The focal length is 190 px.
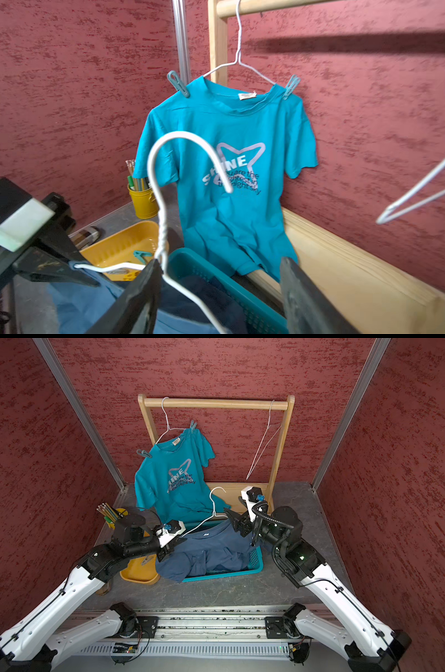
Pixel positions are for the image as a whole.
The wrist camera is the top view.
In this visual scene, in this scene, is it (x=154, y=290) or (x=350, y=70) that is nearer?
(x=154, y=290)

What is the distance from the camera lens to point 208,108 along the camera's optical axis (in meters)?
0.425

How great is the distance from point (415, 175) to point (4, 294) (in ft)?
3.326

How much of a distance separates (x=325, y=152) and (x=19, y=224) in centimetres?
59.9

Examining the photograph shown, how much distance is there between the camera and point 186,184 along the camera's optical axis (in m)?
0.509

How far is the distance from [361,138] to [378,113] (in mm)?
63

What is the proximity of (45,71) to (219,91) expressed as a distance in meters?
0.485

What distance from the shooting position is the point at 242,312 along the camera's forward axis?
34.0cm

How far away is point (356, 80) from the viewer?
1.397ft

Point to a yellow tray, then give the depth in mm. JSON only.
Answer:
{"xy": [116, 245], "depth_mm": 542}

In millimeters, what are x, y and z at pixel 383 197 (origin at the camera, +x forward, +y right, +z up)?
(480, 401, -70)

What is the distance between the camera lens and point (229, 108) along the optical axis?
0.433 metres

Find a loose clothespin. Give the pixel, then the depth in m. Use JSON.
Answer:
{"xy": [140, 255], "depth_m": 0.537}

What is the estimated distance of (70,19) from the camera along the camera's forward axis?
1.616 ft

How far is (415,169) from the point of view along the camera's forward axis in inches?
16.47

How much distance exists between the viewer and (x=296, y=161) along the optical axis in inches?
21.97

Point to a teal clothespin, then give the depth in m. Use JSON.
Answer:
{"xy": [178, 83], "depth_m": 0.379}

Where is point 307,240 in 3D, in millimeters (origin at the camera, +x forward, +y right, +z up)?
(582, 257, -209)

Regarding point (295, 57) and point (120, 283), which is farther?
point (295, 57)

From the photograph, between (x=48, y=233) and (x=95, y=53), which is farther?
(x=95, y=53)

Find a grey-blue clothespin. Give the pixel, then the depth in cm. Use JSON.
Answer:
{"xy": [291, 87], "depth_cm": 45.5}

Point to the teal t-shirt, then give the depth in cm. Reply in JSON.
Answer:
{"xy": [214, 121], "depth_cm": 44.6}
